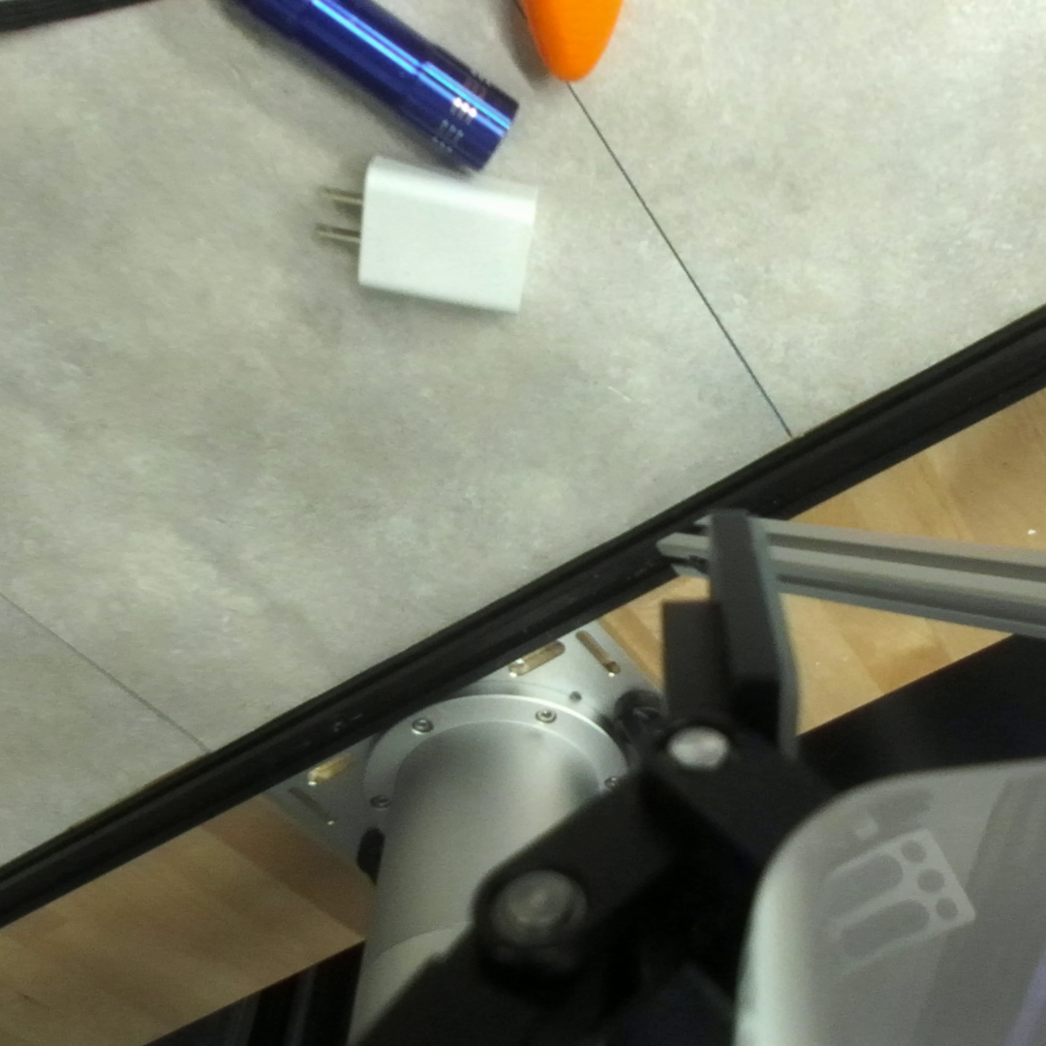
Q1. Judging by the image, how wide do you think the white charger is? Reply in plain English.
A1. Roughly 2.1 inches.

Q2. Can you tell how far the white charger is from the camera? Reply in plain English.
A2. About 12.8 inches.

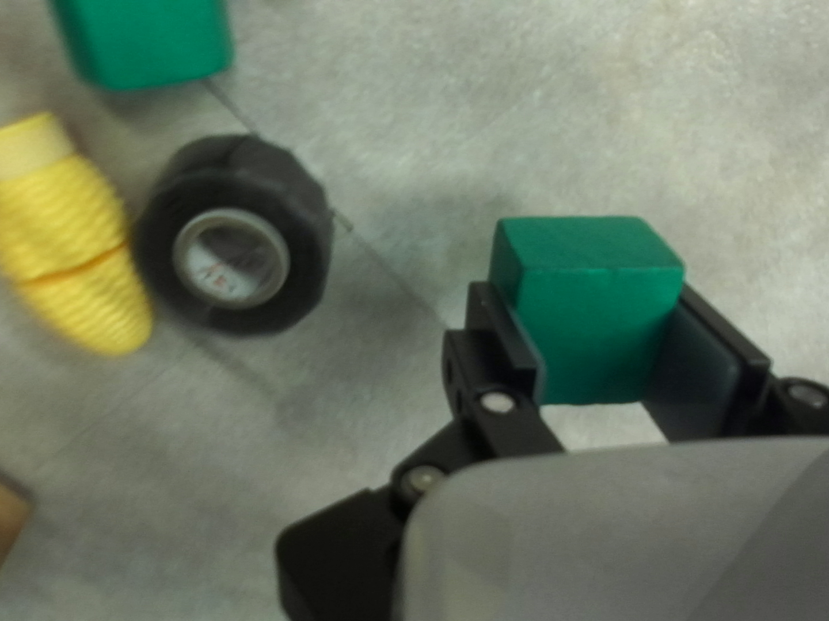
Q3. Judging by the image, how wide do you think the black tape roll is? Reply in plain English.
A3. Roughly 2.0 inches.

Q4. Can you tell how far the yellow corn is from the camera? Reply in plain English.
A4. About 6.6 inches.

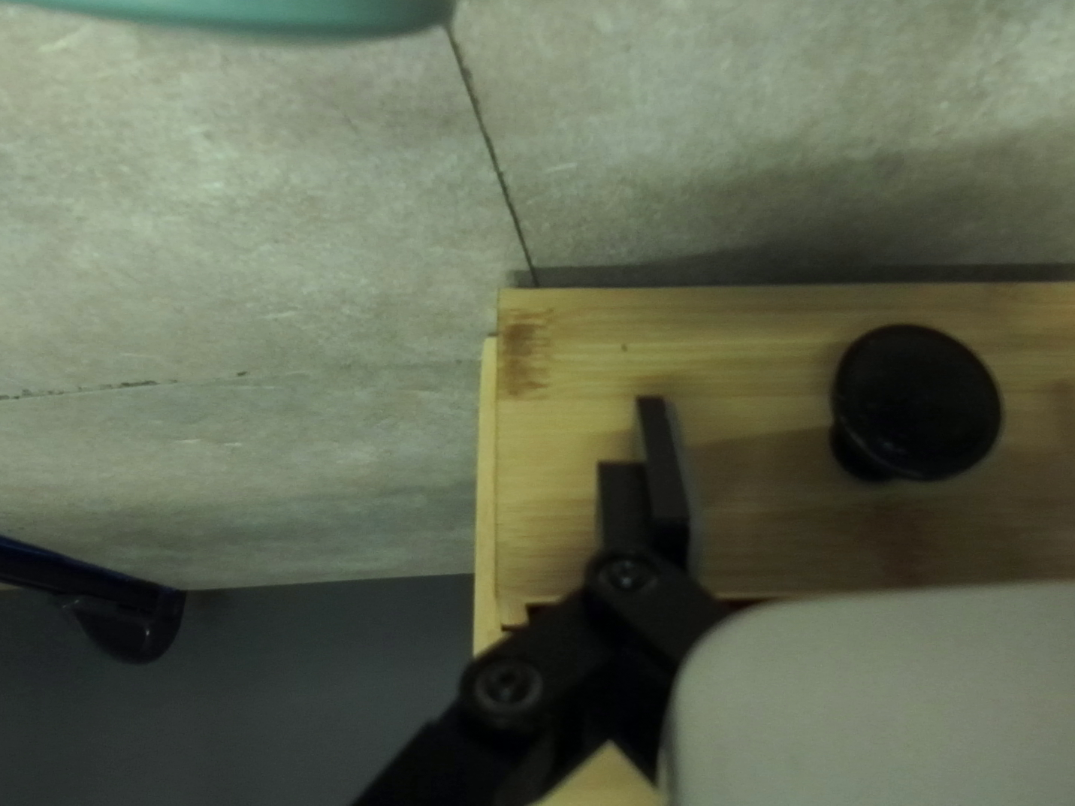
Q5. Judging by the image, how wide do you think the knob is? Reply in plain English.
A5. Roughly 1.3 inches.

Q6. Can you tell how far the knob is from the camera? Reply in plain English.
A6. About 6.3 inches.

